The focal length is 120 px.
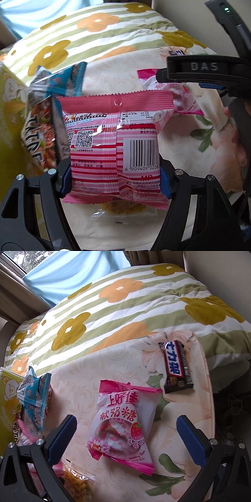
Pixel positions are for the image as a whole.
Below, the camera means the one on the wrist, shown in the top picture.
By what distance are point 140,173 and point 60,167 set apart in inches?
2.38

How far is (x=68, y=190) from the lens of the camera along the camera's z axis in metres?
0.071

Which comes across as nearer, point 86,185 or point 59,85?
point 86,185

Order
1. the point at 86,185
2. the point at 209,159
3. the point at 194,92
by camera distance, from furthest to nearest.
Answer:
1. the point at 194,92
2. the point at 209,159
3. the point at 86,185

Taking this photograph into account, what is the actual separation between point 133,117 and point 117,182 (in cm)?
5.2

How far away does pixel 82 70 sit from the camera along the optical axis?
0.179 meters

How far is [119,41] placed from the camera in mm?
487

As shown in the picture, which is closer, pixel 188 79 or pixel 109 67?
pixel 188 79

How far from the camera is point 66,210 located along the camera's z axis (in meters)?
0.157

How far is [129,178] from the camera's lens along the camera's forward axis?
8.1 centimetres

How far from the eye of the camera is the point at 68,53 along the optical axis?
1.554 feet

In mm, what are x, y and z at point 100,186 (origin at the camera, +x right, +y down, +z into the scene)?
(-18, 46, 80)

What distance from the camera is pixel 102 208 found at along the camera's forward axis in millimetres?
160

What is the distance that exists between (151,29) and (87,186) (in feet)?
2.531

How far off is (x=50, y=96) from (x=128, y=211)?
21.5 cm

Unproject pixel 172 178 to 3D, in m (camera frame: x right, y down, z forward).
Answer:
(0.034, 0.038, 0.075)

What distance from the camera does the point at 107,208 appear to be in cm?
15.7
